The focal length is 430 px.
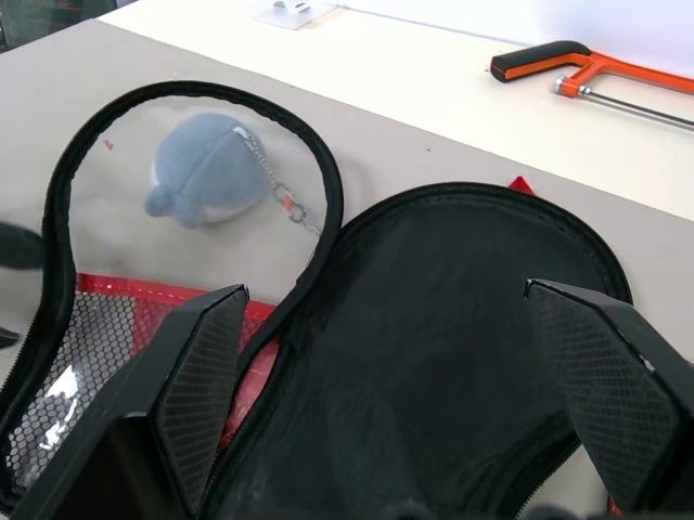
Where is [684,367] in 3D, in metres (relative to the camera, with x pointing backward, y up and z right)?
(-0.064, -0.017, 0.053)

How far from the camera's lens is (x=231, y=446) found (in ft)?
0.672

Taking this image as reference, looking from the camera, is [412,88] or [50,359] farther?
[412,88]

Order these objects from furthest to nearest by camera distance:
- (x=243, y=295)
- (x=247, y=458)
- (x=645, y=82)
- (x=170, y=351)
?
(x=645, y=82), (x=247, y=458), (x=243, y=295), (x=170, y=351)

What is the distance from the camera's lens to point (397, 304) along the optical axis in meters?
0.257

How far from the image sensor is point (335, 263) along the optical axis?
274 mm

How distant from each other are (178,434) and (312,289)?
0.640ft

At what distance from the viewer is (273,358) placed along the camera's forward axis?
234 millimetres

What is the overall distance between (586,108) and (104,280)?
18.41 inches

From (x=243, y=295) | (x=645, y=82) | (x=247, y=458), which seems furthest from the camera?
(x=645, y=82)

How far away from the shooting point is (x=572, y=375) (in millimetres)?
85

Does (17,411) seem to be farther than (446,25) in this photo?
No

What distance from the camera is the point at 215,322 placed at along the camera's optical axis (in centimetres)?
8.2

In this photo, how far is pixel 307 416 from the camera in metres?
0.220

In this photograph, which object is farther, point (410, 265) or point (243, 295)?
point (410, 265)

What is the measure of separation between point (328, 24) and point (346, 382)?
570 millimetres

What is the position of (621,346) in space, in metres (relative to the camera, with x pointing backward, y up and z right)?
(-0.070, -0.014, 0.047)

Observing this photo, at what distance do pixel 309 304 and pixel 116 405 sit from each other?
196 millimetres

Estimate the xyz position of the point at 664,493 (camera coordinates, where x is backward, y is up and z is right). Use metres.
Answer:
(-0.061, -0.034, 0.047)

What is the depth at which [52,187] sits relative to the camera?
263mm

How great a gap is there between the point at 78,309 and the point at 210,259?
0.086 metres

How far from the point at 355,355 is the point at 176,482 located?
179mm

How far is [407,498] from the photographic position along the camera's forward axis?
0.195 metres
